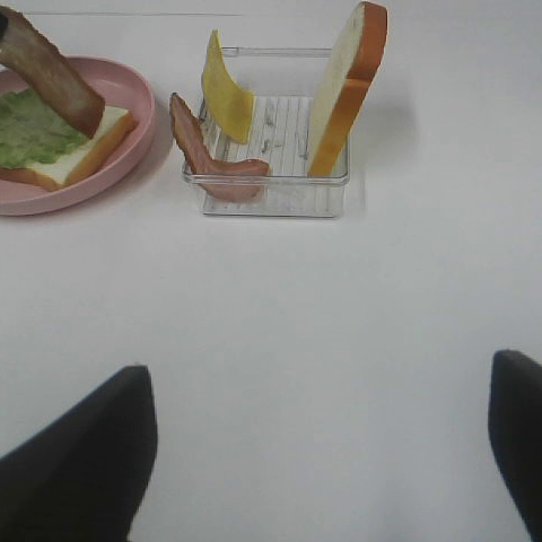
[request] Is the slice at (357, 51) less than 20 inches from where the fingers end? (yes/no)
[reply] Yes.
